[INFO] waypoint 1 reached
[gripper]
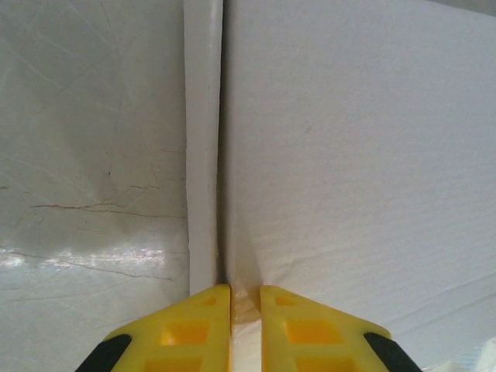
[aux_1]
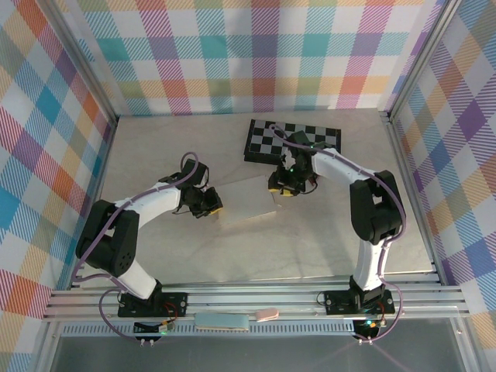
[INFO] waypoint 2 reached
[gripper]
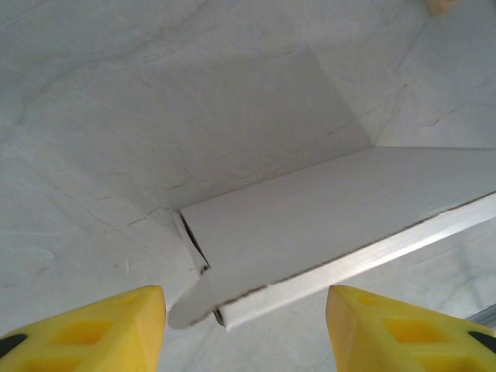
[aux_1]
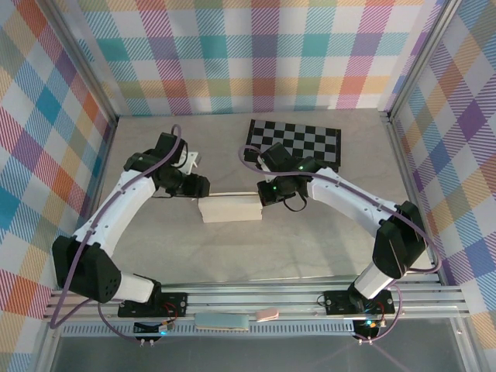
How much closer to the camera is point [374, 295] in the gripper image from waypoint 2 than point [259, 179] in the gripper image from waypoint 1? 1.1 inches
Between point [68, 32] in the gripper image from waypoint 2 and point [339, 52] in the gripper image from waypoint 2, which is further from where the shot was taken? Point [339, 52] in the gripper image from waypoint 2
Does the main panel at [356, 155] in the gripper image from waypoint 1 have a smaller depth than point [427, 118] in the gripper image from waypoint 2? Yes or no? Yes
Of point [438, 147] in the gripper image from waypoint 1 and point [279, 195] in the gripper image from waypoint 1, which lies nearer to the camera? Point [279, 195] in the gripper image from waypoint 1
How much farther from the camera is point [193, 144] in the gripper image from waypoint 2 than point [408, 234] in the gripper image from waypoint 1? 3.1 inches
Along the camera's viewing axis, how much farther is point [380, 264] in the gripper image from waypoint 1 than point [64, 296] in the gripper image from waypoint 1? Around 2.3 inches
